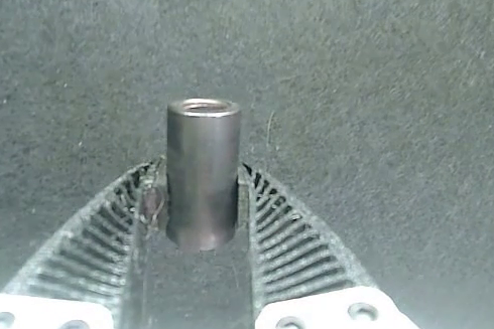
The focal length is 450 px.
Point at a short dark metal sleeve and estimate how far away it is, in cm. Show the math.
Location: (204, 153)
Edge pixels: (167, 174), (236, 176)
Apparent size = sqrt((236 - 167)**2 + (176 - 174)**2) = 69 px
Physical size ~ 1.8 cm
Depth = focal length * physical size / apparent size = 450 * 1.8 / 69 = 11.7 cm
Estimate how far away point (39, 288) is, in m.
0.084
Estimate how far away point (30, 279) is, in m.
0.086
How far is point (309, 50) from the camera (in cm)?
18.3
